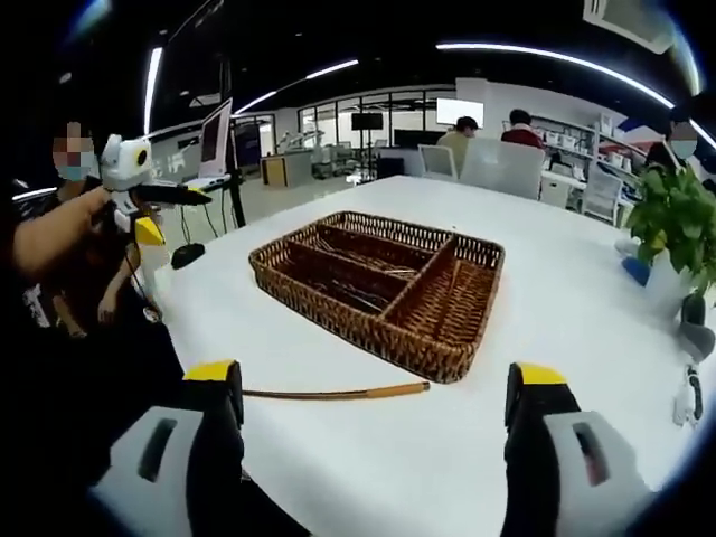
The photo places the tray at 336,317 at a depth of 26 cm.
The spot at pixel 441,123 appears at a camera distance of 245 cm.
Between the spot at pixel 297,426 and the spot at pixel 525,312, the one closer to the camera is the spot at pixel 297,426.
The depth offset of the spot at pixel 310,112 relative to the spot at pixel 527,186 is 429 cm.
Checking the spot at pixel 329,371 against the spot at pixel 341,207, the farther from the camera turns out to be the spot at pixel 341,207.
